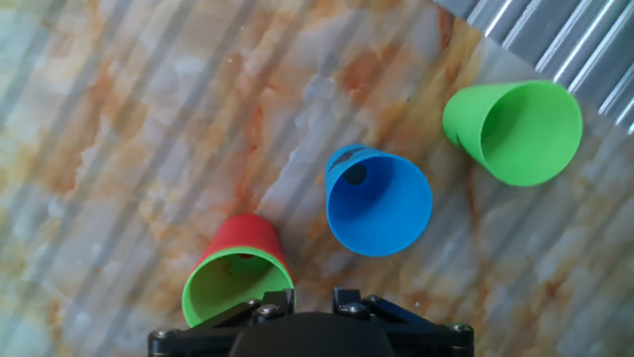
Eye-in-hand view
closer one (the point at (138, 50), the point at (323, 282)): The point at (138, 50).
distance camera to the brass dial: Not found.
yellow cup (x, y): No yellow cup in this image.
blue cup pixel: (379, 202)
